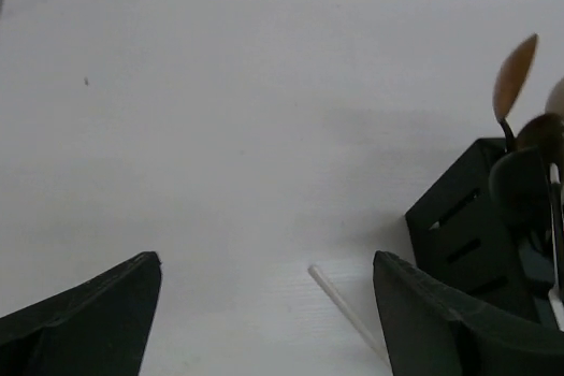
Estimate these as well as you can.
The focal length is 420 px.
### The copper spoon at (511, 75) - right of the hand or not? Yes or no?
yes

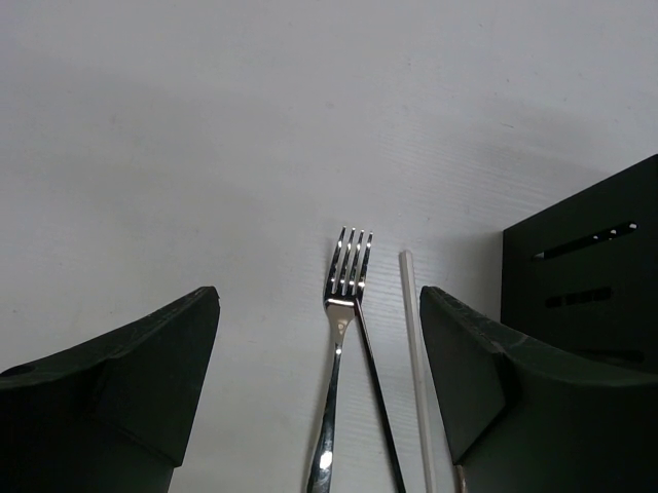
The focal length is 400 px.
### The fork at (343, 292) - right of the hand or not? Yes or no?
yes

